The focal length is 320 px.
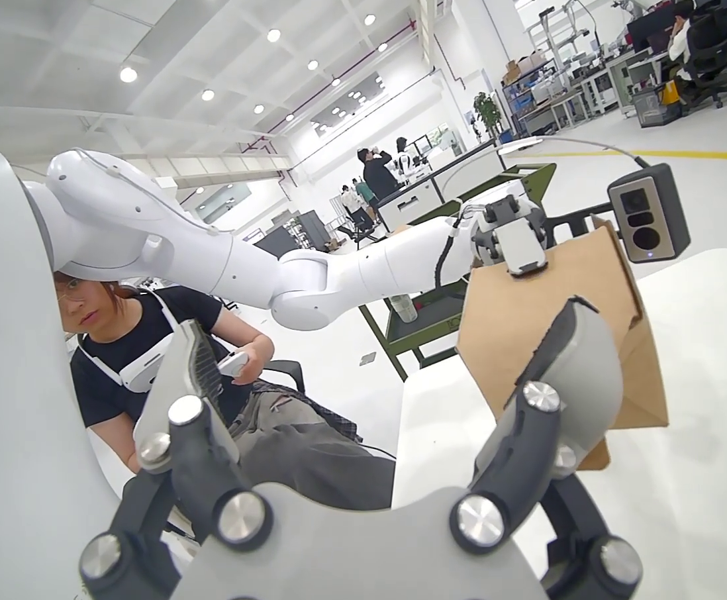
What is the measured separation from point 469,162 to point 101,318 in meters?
1.627

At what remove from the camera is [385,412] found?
1.555 m

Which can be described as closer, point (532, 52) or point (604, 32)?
point (604, 32)

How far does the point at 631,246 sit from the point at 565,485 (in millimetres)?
237

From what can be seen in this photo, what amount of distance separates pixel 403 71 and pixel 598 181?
4.753 m

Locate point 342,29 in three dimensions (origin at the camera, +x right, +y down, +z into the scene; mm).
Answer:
(-392, -4651, 5304)

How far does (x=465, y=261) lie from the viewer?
355mm

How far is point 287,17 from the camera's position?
4556 millimetres

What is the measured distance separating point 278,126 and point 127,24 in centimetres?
304.2

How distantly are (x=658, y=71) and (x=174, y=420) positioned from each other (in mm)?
4890

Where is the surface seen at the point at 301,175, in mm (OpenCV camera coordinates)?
(-1229, -2327, 6011)

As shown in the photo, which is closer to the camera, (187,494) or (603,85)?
(187,494)

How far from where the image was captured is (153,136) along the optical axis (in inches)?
200.64

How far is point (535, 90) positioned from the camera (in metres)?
4.788

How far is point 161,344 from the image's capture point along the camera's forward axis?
715mm

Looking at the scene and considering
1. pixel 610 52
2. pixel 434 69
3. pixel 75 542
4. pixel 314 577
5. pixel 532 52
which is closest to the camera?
pixel 314 577

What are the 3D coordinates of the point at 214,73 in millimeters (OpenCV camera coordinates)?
(-2291, -3431, 4716)

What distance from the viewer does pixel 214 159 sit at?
583.1cm

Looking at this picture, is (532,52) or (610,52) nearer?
(610,52)

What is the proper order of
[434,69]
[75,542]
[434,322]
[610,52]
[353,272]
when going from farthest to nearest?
[434,69] → [610,52] → [434,322] → [353,272] → [75,542]

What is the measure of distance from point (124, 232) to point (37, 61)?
5.043 m

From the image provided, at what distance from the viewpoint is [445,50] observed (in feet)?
18.037

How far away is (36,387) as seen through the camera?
232 mm
